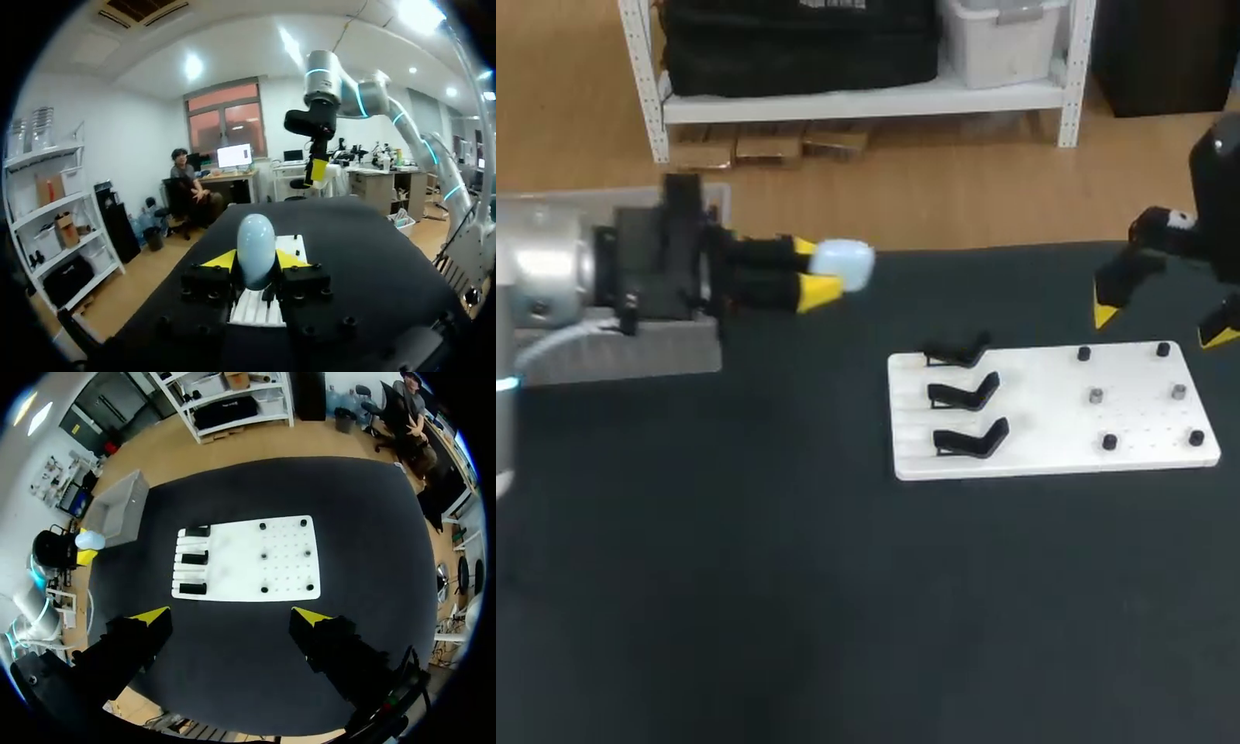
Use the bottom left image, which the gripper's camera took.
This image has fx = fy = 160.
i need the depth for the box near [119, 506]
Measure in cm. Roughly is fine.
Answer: roughly 52 cm
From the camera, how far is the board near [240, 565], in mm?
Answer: roughly 309 mm
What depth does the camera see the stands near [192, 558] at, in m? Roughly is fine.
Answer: roughly 0.32 m
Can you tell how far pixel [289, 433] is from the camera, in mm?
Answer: roughly 1299 mm
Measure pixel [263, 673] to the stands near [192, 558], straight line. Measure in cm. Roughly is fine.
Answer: roughly 26 cm
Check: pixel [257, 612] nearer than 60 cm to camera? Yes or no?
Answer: yes
